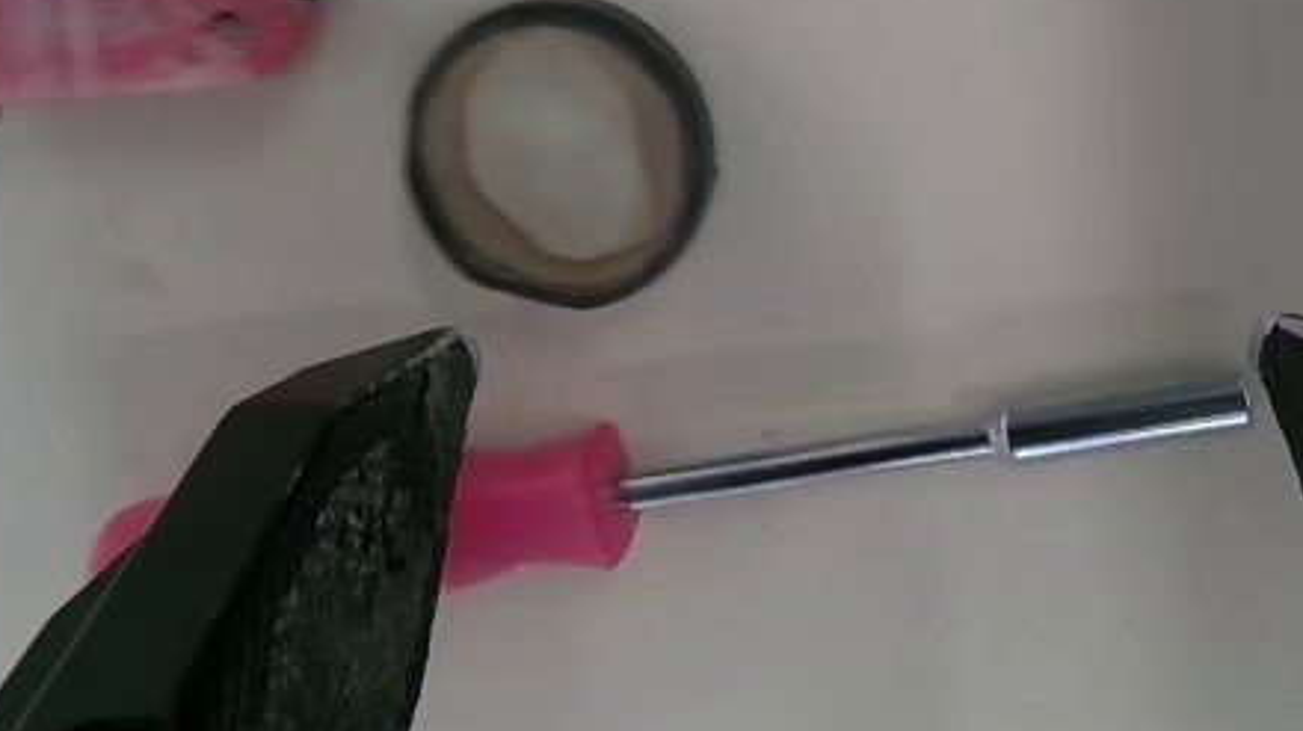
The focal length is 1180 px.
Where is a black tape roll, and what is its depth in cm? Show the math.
Pixel: (475, 232)
Edge pixels: (407, 150), (715, 150)
Apparent span = 715 - 407 = 308 px
Physical span ~ 4.1 cm
Distance = focal length * physical span / apparent span = 1180 * 4.1 / 308 = 15.7 cm
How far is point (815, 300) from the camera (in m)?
0.152
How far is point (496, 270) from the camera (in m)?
0.156
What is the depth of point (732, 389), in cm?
15.6
